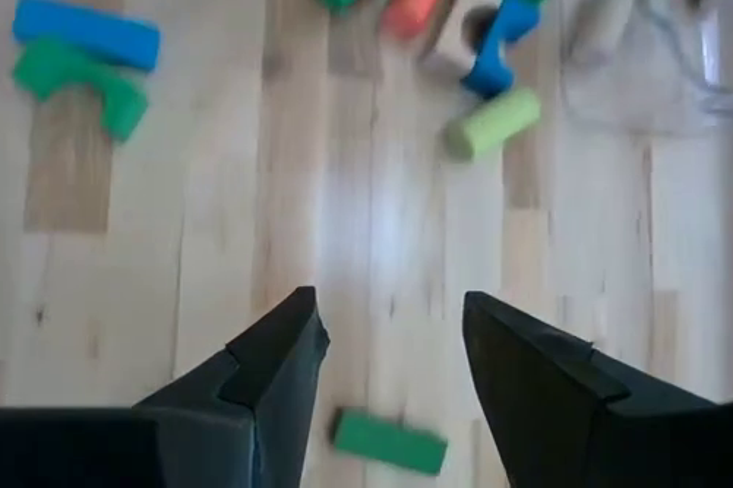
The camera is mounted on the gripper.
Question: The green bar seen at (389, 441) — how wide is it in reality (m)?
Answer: It's about 0.026 m across.

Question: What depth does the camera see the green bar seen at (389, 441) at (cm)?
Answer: Looks like 29.9 cm.

